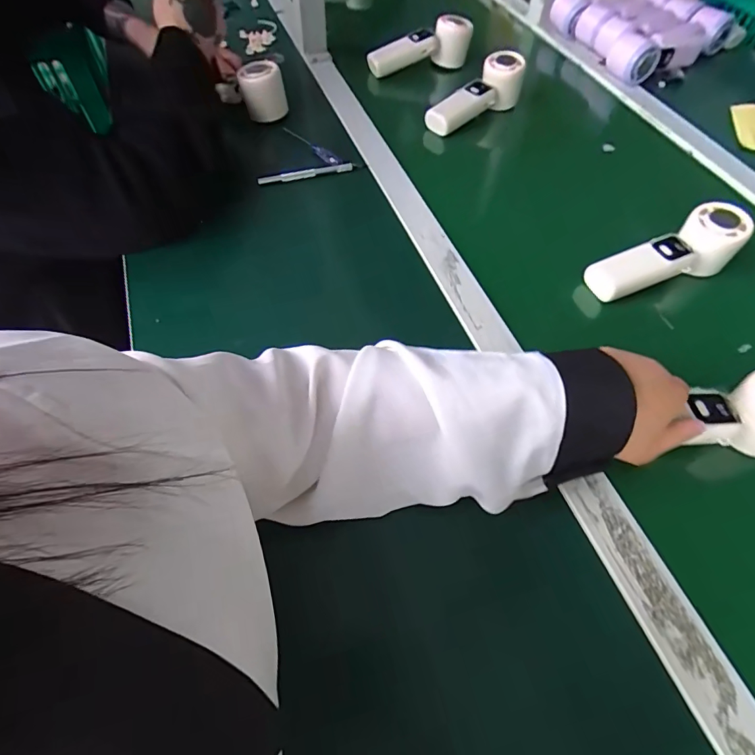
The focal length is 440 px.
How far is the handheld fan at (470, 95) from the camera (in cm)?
62.5
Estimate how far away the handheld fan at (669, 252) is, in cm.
44.7
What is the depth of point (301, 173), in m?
0.535
